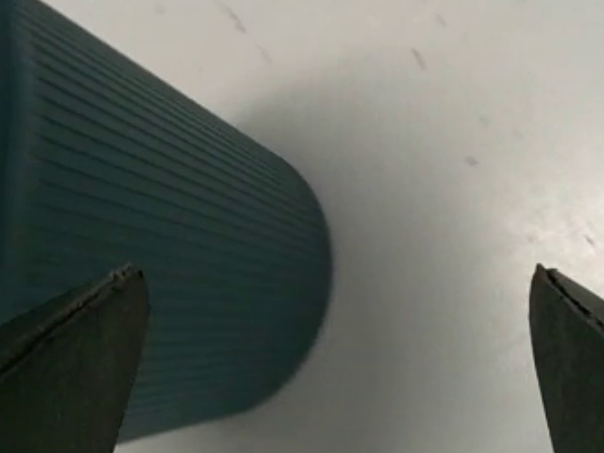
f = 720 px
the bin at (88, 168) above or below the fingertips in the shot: above
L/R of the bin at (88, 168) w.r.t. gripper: left
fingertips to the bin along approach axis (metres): 0.062
